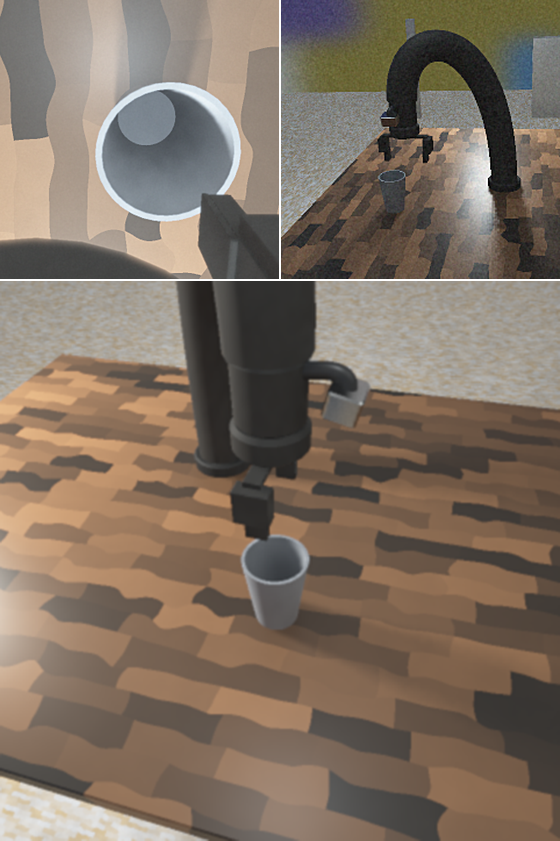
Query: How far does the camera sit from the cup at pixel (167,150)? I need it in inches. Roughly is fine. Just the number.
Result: 9
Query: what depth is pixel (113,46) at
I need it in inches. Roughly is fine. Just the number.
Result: 9
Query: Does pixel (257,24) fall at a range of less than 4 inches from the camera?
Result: nope
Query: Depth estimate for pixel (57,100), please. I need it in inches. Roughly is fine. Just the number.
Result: 10
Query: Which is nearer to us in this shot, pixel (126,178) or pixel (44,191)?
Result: pixel (126,178)
